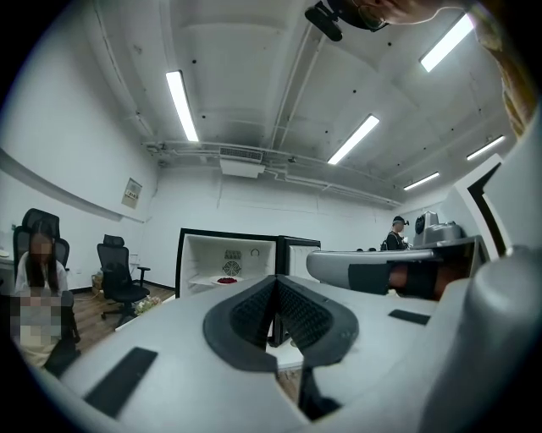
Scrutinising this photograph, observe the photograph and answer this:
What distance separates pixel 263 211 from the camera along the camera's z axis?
3.07 meters

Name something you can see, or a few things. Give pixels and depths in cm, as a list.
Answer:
- food [225,280]: 50.8 cm

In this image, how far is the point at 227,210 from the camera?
2895 millimetres

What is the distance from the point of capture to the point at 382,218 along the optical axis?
3831mm

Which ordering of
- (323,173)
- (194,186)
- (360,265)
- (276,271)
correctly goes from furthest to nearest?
(323,173) → (194,186) → (276,271) → (360,265)

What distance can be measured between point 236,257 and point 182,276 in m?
0.29

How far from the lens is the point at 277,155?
2816 millimetres

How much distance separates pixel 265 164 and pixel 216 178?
1.29 metres

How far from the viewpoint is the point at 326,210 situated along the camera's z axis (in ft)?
11.23

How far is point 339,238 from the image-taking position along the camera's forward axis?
3.31 meters

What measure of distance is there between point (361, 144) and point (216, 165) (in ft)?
11.99

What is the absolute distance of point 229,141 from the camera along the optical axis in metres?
2.65

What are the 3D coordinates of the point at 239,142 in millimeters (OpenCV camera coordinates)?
(-767, -1677, 2689)

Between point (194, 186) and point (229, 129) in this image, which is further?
point (194, 186)

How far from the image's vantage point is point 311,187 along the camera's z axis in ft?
11.39

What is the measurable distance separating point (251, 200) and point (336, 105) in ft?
8.82

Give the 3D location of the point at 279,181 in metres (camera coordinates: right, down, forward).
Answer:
(0.201, -0.883, 3.330)

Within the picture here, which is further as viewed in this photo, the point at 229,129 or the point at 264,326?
the point at 229,129
